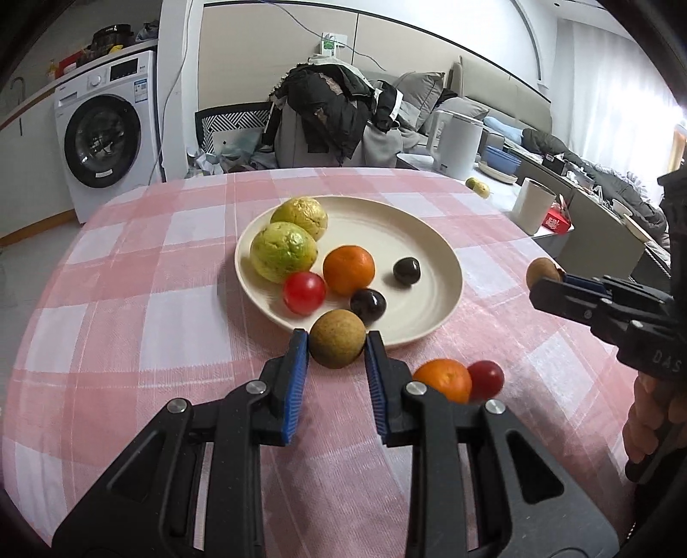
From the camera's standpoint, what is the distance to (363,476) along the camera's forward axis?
0.367 ft

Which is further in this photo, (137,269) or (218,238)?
(218,238)

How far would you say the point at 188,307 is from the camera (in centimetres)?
18.7

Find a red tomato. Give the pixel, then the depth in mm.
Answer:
[304, 293], 177 mm

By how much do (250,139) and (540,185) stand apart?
5.438 feet

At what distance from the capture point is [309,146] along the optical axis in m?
1.017

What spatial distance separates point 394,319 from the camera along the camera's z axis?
0.199m

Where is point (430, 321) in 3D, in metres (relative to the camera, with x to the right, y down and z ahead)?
(0.072, 0.039, 0.189)

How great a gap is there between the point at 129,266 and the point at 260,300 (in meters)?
0.158

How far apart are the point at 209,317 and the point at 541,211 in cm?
73.3

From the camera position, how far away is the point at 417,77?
3.990ft

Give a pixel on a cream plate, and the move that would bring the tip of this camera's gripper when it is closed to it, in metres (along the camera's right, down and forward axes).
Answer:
(434,253), offset (0.100, -0.050, 0.125)

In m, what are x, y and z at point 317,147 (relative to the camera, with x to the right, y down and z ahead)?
(-0.077, -0.506, 1.019)

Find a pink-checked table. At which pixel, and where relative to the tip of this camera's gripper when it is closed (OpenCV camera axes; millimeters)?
(129, 301), offset (-182, -6, 49)

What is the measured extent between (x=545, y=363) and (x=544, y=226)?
0.685 meters

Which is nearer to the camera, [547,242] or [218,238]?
[218,238]

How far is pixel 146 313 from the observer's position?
17.4 centimetres

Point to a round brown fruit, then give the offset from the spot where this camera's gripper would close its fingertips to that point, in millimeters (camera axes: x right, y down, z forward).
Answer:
(337, 339), offset (1, -4, -19)

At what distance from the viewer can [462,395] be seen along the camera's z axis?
0.128 meters

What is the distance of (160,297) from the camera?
19.0cm

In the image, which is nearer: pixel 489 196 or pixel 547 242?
pixel 547 242
